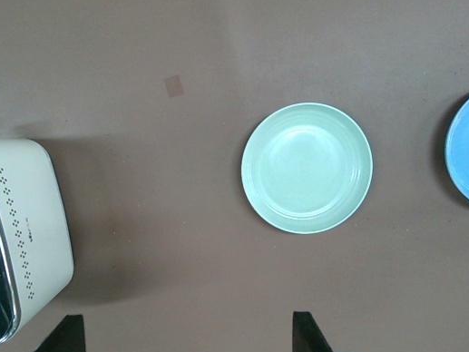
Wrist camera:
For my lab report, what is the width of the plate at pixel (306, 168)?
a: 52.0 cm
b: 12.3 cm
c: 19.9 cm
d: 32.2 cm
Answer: c
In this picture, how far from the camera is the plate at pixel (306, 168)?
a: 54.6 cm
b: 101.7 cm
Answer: a
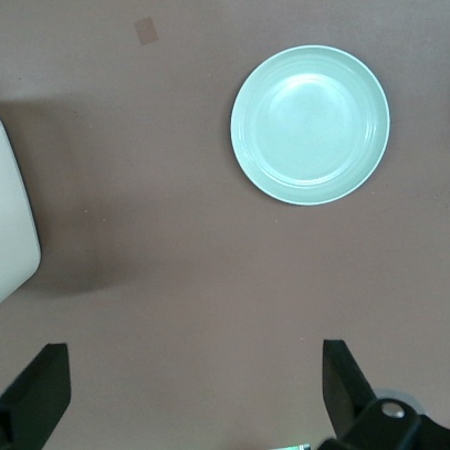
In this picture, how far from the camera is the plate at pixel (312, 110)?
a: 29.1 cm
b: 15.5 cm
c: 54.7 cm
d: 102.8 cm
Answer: c
